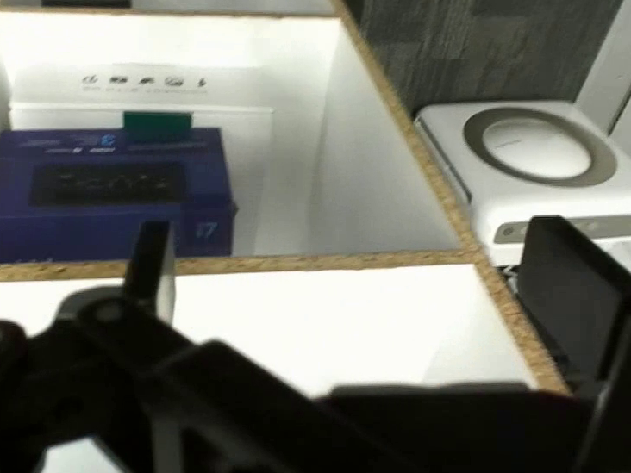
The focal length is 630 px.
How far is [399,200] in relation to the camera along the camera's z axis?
40.3cm

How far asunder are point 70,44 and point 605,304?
17.37 inches

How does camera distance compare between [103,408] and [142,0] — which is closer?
[103,408]

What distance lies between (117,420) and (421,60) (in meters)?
1.271

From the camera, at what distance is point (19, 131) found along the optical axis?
428 mm

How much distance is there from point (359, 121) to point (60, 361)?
1.268ft

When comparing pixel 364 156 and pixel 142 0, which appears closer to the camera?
pixel 364 156

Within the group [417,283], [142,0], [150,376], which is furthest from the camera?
[142,0]

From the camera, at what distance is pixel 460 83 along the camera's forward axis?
4.414 ft

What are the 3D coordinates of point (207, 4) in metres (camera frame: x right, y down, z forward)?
(-0.124, -0.265, 0.709)

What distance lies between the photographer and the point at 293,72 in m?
0.517

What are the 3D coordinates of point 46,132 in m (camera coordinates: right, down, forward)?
(-0.192, -0.075, 0.434)

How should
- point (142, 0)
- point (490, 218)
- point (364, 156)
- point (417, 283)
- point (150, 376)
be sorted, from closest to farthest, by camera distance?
point (150, 376) < point (417, 283) < point (364, 156) < point (142, 0) < point (490, 218)

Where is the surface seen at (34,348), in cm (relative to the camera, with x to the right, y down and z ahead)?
(-4.7, 1.9, 10.2)

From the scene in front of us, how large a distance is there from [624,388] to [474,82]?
52.72 inches

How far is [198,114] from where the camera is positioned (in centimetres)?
46.8

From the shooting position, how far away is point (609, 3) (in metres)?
1.276

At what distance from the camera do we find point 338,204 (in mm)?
513

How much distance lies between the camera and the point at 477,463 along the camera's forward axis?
84 mm

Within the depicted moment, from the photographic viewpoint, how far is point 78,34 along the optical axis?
457 millimetres

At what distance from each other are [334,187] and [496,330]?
0.236 meters

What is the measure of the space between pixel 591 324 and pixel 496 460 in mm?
56

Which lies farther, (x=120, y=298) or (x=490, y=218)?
(x=490, y=218)
